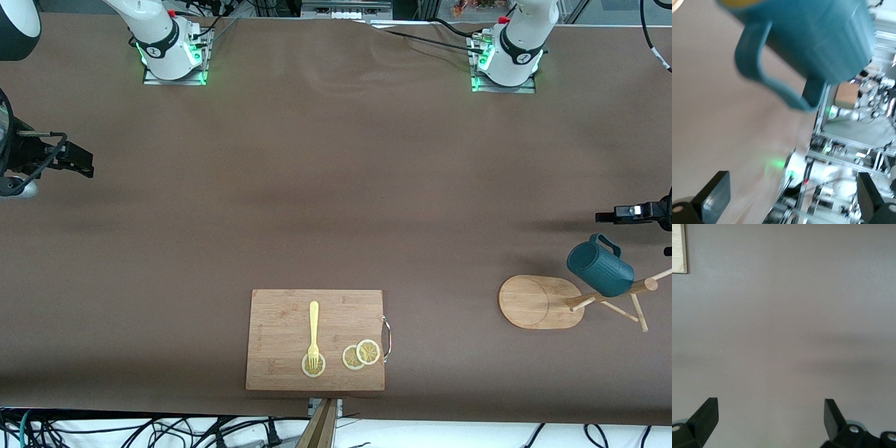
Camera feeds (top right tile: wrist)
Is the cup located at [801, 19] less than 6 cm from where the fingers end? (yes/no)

No.

